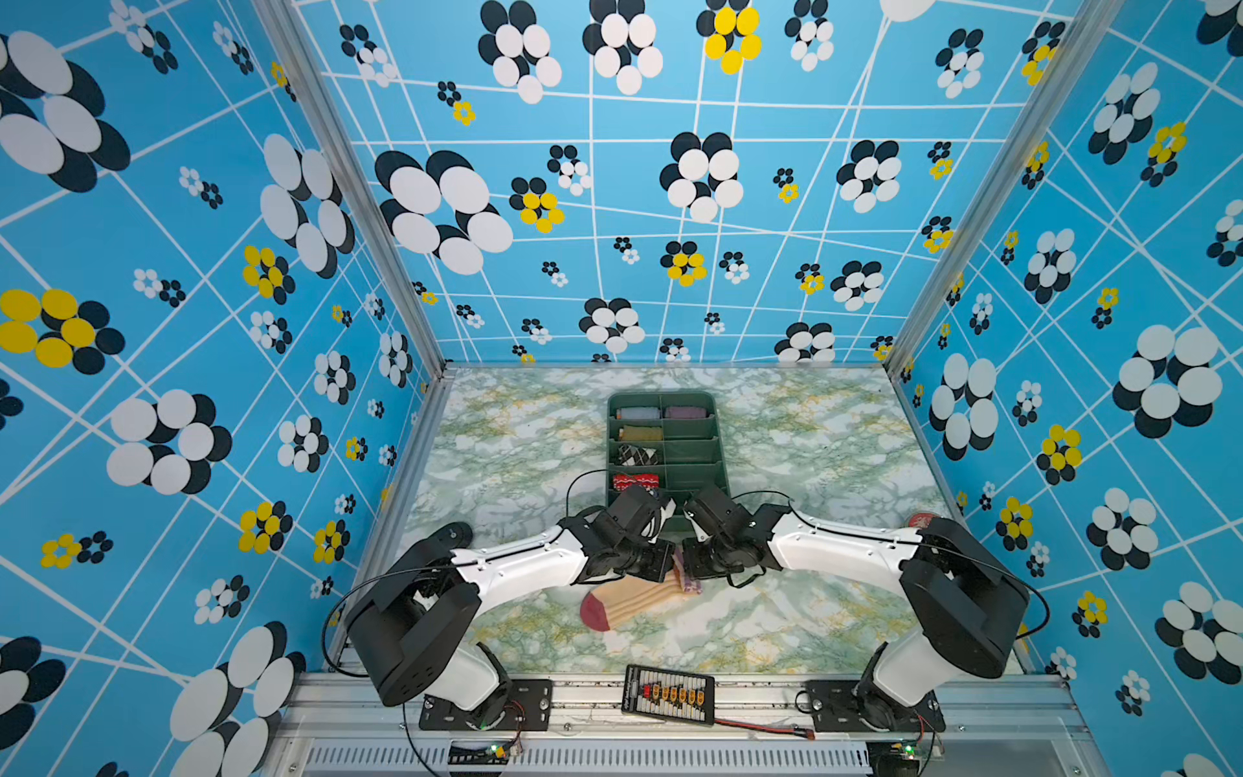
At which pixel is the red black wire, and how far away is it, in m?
(808, 734), 0.721 m
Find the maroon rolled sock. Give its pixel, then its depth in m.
(673, 412), 1.054 m
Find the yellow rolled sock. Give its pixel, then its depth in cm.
(630, 433), 101.0 cm
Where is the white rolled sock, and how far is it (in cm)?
(633, 412), 105.3 cm
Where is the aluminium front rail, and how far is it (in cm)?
(754, 728), 72.7 cm
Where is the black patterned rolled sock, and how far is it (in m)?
(632, 456), 0.977 m
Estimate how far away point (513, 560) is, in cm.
52.8
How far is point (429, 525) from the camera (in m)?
0.952
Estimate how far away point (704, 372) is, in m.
1.212
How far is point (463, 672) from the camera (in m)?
0.564
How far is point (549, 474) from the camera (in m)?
1.024
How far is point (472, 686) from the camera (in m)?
0.603
